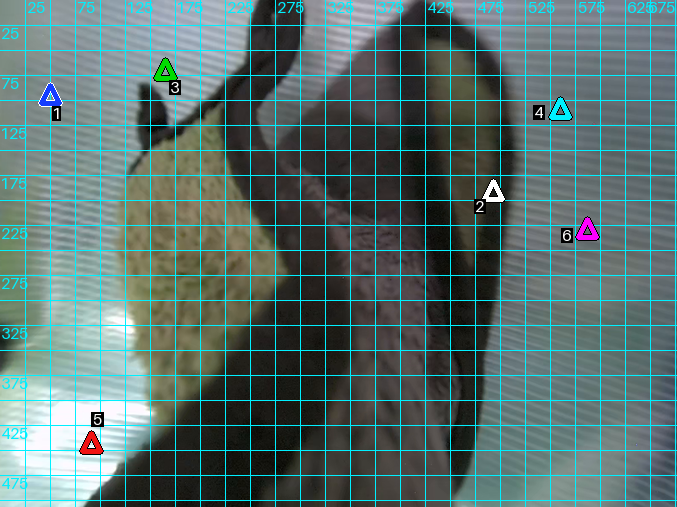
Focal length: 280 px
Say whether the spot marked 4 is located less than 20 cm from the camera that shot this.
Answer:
Yep.
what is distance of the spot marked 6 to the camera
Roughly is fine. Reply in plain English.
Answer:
I'd estimate 9 cm.
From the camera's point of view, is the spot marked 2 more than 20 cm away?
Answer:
Nope.
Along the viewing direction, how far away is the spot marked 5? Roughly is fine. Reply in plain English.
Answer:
Close to 10 cm.
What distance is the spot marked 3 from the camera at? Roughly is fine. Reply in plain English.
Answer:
That's 9 cm.
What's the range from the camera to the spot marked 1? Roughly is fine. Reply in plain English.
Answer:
Around 9 cm.
